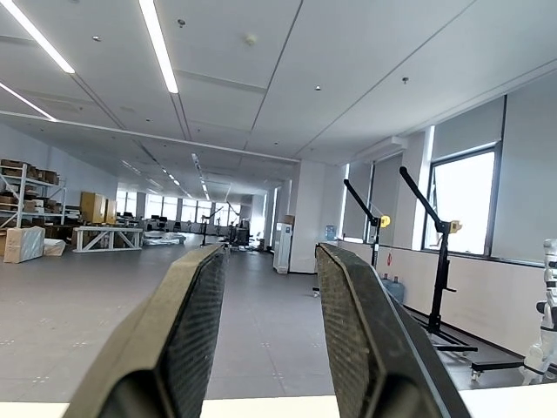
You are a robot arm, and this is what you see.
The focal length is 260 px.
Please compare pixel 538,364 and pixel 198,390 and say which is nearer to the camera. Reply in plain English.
That would be pixel 198,390.
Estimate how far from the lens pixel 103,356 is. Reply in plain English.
Approximately 6.1 cm.
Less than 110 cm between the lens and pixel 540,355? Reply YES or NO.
NO
